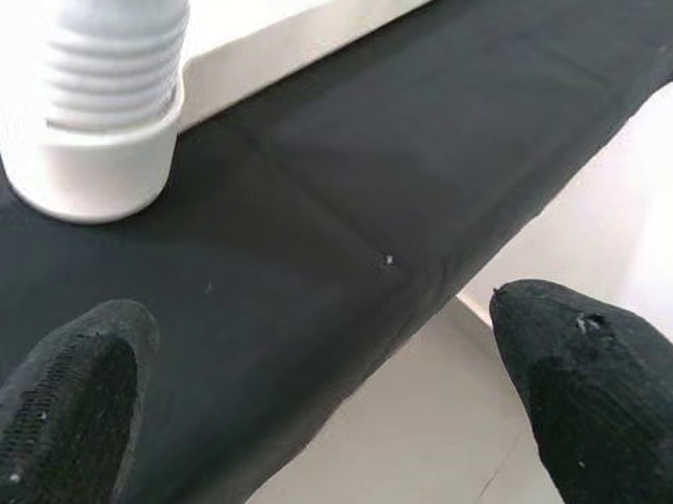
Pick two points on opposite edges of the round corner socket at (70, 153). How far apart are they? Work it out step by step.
Physical span ≈ 5.6 cm
Opposite edges: (1, 157), (174, 147)
Span in pixels = √((174 - 1)² + (157 - 147)²) = 173 px
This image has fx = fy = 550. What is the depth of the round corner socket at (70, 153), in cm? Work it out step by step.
Distance = focal length · physical span / span in pixels = 550 · 5.6 / 173 = 17.8 cm
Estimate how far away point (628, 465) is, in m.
0.065
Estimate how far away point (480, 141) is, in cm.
28.4
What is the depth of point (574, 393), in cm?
7.4
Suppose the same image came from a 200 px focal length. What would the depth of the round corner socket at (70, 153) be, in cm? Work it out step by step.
Distance = focal length · physical span / span in pixels = 200 · 5.6 / 173 = 6.5 cm
